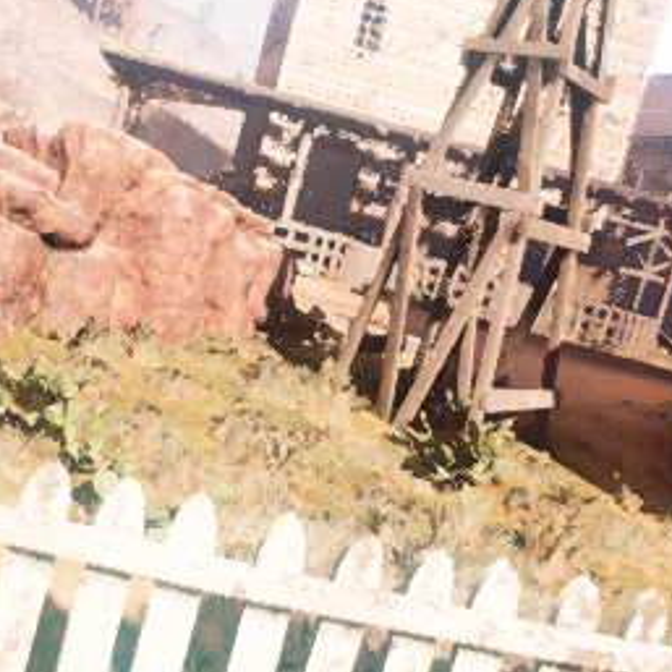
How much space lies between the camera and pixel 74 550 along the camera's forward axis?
2432mm

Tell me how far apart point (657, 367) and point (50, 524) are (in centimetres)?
1964

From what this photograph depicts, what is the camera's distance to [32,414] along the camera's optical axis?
17.4ft

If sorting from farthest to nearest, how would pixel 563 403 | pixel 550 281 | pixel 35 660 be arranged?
pixel 563 403 > pixel 550 281 > pixel 35 660

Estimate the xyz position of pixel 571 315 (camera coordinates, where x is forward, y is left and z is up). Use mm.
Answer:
(21035, -5567, 604)

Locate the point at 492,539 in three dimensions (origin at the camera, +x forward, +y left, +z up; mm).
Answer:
(6317, -1087, -1438)

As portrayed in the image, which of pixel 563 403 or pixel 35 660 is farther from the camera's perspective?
pixel 563 403

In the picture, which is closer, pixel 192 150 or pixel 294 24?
pixel 294 24

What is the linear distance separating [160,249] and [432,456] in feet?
11.0

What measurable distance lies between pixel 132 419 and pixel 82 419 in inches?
15.7

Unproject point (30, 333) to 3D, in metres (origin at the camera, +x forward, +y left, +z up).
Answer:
(7.71, 2.93, 0.04)

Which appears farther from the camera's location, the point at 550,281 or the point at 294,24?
the point at 294,24

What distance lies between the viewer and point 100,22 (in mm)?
51271

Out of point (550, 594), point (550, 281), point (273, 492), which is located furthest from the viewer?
point (550, 281)

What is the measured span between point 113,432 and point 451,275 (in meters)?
5.03

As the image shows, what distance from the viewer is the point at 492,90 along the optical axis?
23.2m

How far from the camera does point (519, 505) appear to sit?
24.1 feet

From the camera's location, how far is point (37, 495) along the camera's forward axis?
248cm

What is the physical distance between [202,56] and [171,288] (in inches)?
2894

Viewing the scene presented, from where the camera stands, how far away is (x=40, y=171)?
26.5 feet

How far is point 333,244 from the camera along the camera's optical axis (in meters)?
19.7

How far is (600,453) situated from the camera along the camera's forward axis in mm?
9433

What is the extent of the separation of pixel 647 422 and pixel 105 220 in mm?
6762
